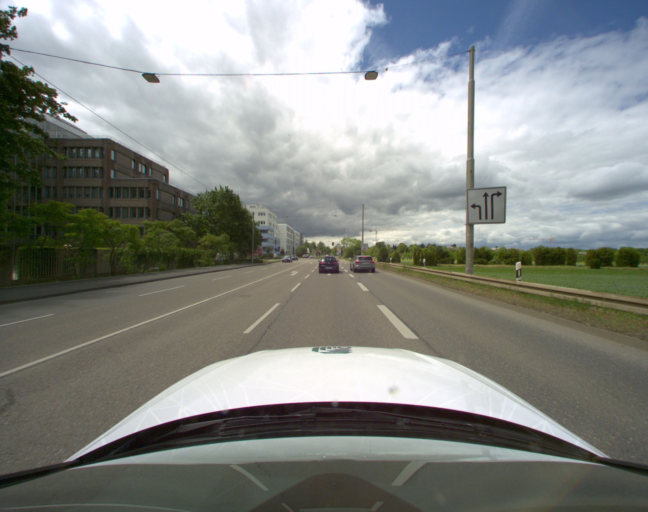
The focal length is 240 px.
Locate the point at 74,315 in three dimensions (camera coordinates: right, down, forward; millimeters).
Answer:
(-6918, 1636, 6615)

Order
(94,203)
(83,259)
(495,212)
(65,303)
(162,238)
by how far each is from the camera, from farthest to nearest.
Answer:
(94,203) > (162,238) > (83,259) > (495,212) > (65,303)

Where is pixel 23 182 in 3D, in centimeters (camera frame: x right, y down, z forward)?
(-1624, -376, 1290)

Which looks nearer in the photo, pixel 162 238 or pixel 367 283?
pixel 367 283

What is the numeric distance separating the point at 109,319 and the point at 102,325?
72cm

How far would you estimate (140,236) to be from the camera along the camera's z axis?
62.2 ft

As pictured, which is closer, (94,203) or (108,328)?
(108,328)

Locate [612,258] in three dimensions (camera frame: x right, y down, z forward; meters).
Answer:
(80.45, 1.12, 68.59)

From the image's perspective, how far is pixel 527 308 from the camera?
5977 mm

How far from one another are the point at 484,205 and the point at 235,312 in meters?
10.3

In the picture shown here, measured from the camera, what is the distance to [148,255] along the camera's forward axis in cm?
1985

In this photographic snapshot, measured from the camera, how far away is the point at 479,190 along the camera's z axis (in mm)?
10124

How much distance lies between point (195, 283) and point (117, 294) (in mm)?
4030

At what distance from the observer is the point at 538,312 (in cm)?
564

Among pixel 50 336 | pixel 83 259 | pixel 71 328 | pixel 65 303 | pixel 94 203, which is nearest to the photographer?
pixel 50 336

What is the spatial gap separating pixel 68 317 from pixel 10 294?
6.04m

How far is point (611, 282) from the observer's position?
2043cm

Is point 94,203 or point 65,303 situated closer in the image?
point 65,303

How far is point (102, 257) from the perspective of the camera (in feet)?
63.4

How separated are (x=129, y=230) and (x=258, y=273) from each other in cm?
970

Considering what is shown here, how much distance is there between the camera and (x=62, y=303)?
8123 mm

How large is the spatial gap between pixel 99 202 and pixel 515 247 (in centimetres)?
9544

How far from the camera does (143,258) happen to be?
2189 centimetres
